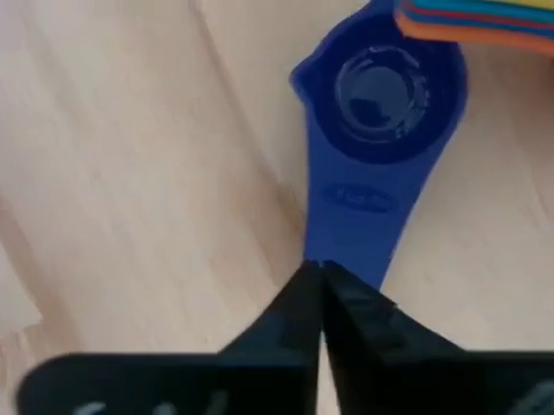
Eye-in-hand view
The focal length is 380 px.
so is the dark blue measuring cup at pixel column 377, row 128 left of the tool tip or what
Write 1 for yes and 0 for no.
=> 0
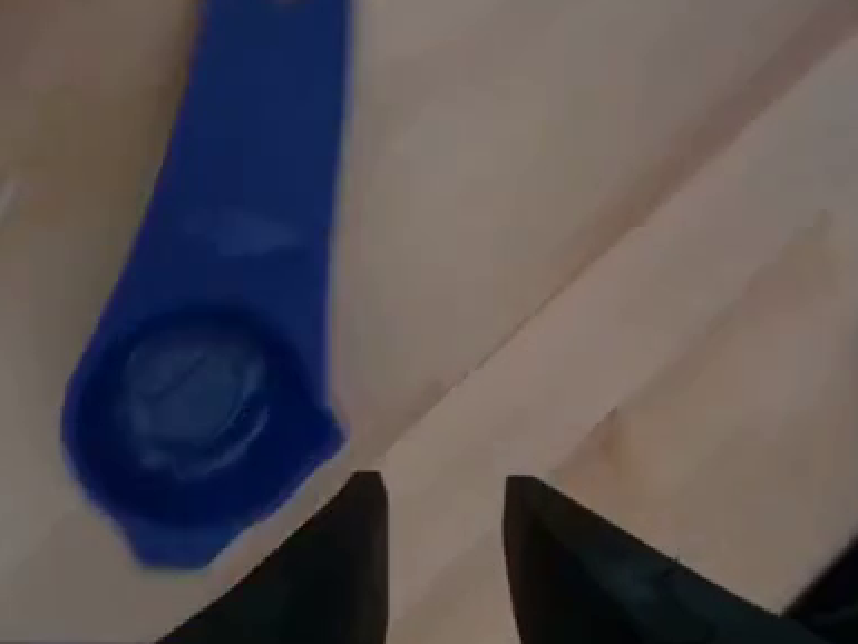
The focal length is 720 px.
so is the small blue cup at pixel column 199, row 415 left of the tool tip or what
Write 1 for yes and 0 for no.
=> 1
